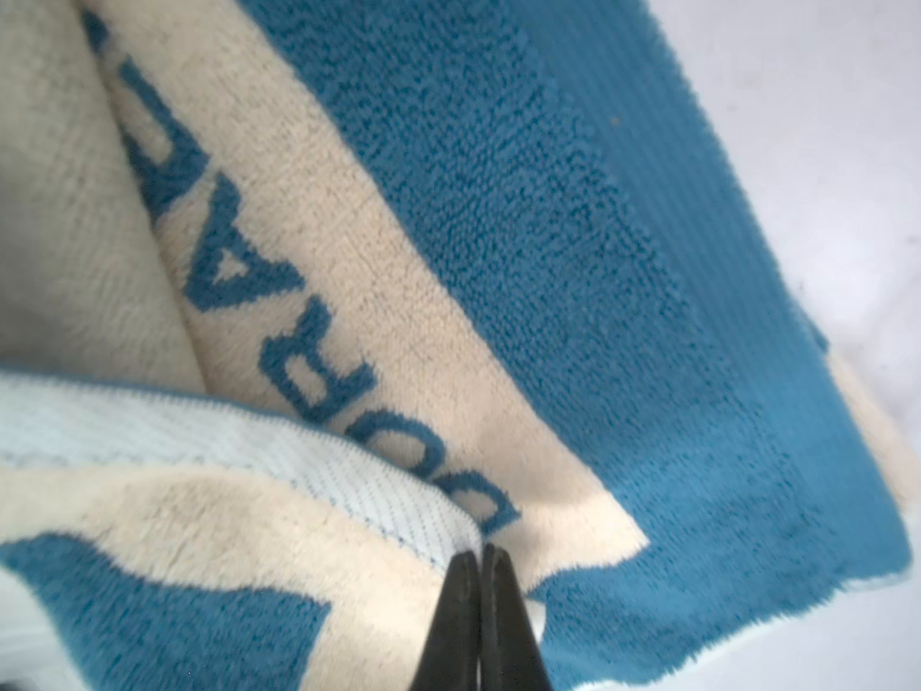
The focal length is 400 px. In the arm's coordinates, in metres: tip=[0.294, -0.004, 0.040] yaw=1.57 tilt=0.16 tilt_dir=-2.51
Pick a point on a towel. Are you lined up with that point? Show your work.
Towel: pixel (361, 302)
Spot straight below the gripper: (491, 529)
Gap right in the image ≈ -0.029 m
Gap up in the image ≈ 0.059 m
Image right, in the arm's axes = (cos(yaw), sin(yaw)) = (cos(1.57), sin(1.57)) = (0.001, 1.000)
Image up, in the arm's axes = (-sin(yaw), cos(yaw)) = (-1.000, 0.001)
Move = gap right × image right + gap up × image up = -0.029 × (0.001, 1.000) + 0.059 × (-1.000, 0.001) = (-0.059, -0.029) m
Goal = tip + move = (0.294, -0.004) + (-0.059, -0.029) = (0.235, -0.033) m
Distance to move = √((-0.059)² + (-0.029)²) = 0.066 m
Lined up (within 0.02 m)? 0.066 ≥ 0.02, so no
